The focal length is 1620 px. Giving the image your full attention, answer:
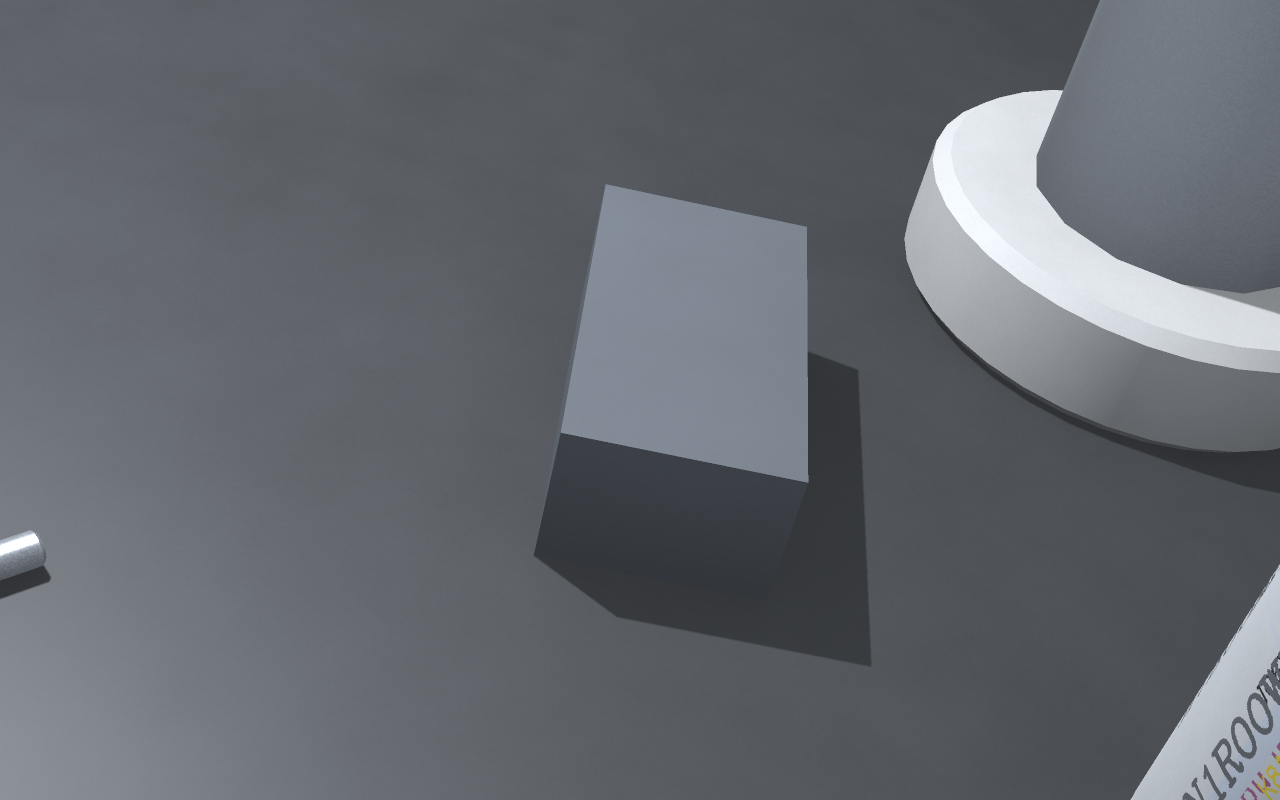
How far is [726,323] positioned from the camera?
370 mm

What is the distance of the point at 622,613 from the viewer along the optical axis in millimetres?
344

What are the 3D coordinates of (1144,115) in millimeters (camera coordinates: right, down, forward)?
(128, -72, 409)

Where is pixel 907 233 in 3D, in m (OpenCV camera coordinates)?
(0.078, -0.049, 0.472)

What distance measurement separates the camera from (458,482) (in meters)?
0.365

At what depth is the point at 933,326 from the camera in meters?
0.450

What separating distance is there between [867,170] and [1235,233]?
12.8 cm

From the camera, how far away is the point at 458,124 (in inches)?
19.01

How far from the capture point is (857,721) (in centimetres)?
33.4

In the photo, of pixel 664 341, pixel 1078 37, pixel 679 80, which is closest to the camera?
pixel 664 341

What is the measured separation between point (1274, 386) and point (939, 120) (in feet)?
0.566

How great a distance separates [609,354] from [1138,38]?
16.3 cm

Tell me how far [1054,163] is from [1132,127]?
1.25 inches

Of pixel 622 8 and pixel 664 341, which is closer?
pixel 664 341

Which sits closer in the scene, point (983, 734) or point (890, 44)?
point (983, 734)

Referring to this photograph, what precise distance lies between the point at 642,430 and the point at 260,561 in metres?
0.084

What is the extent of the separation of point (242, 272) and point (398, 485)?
0.084 meters

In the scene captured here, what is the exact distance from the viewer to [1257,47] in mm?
385

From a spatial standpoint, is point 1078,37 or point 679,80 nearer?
point 679,80

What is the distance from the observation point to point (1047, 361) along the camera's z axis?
0.422 m

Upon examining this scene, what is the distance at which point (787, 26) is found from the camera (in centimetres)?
57.8

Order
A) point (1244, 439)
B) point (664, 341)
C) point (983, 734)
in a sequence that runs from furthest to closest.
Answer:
point (1244, 439)
point (664, 341)
point (983, 734)

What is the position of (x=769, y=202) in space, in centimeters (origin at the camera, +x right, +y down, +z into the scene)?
(3.9, -5.9, 48.4)
